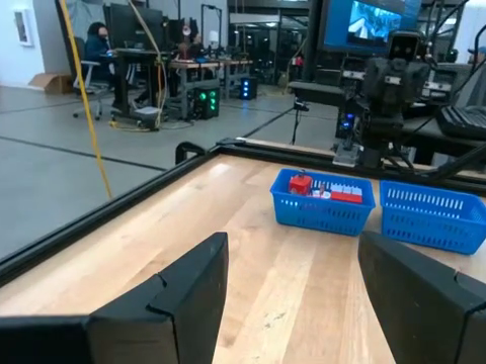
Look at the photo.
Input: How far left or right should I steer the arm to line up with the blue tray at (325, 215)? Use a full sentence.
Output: Seen from the wrist camera, the blue tray at (325, 215) is offset from the fingertips by 0.081 metres right.
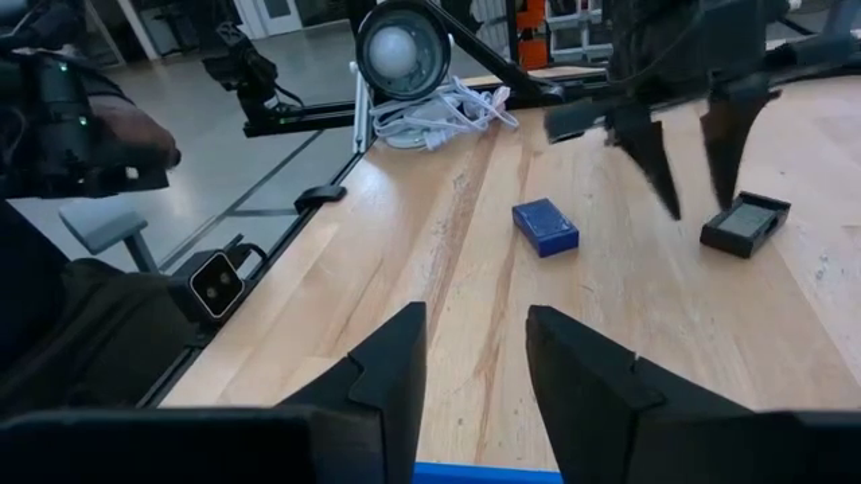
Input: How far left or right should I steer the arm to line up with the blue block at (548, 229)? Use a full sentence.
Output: Seen from the wrist camera, the blue block at (548, 229) is offset from the fingertips by 0.084 metres right.
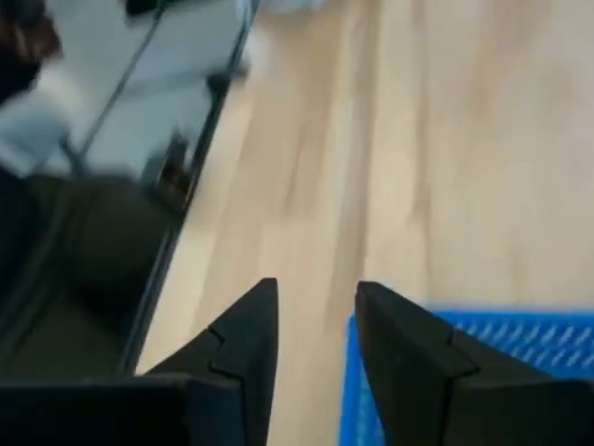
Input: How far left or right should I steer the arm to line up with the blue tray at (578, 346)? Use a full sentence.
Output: Seen from the wrist camera, the blue tray at (578, 346) is offset from the fingertips by 0.142 metres right.
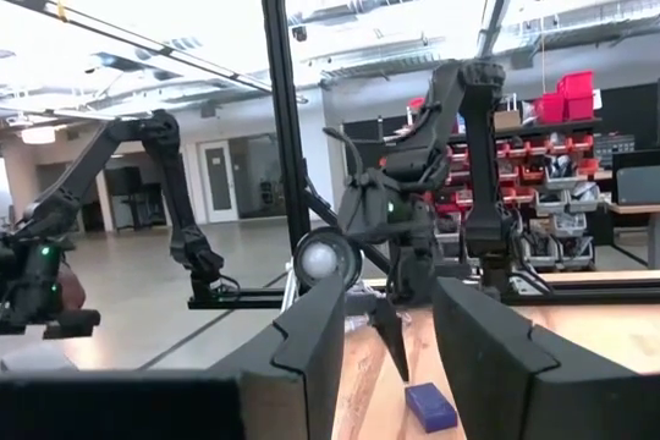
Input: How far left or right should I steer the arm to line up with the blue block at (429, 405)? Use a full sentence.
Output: Seen from the wrist camera, the blue block at (429, 405) is offset from the fingertips by 0.075 metres right.
